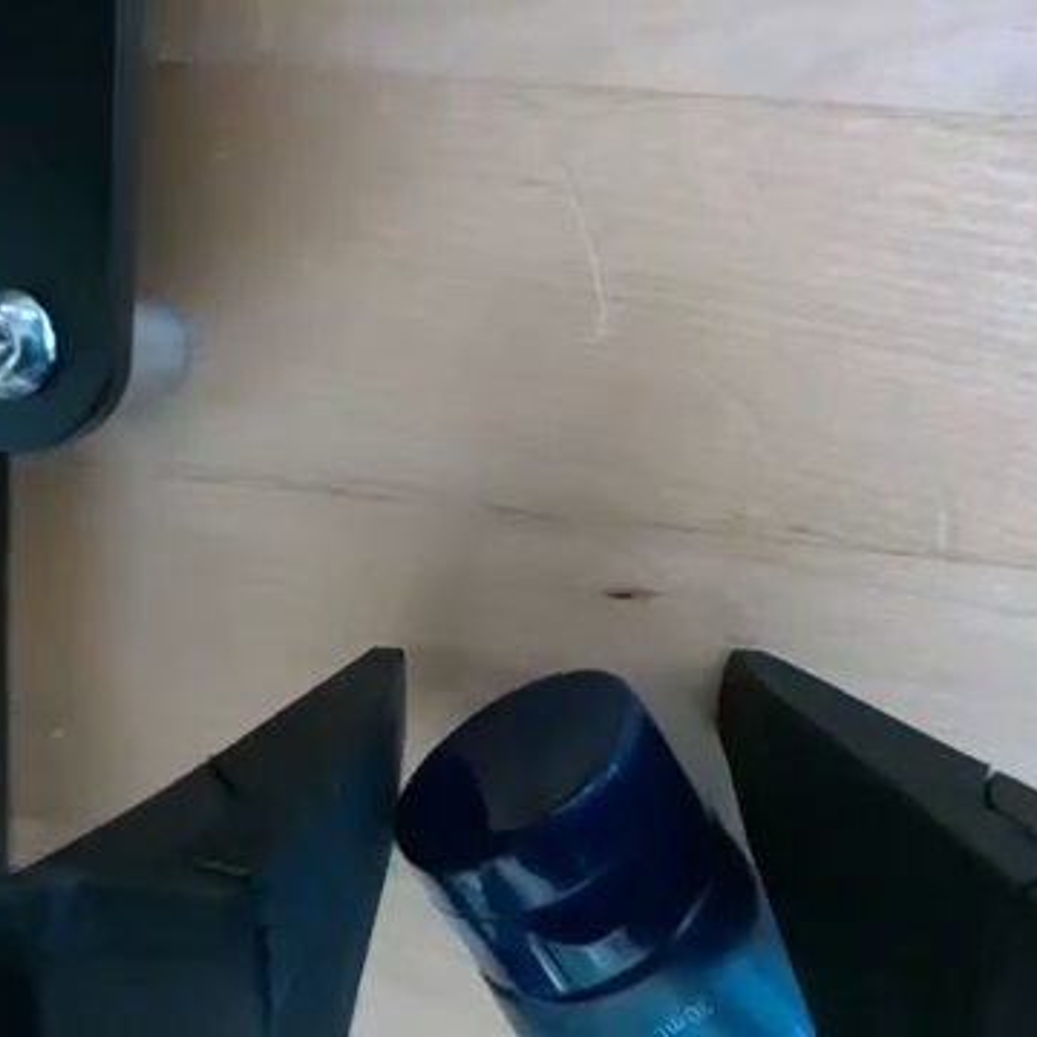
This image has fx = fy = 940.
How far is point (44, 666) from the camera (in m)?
0.115
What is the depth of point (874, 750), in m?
0.078
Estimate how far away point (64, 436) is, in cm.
8.5
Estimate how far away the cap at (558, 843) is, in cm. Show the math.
Physical span ≈ 2.6 cm
Opposite edges: (447, 918), (676, 764)
Span in the image = √((676 − 447)² + (918 − 764)²) = 276 px
Depth = focal length × physical span ÷ span in the image = 940 × 2.6 ÷ 276 = 8.9 cm
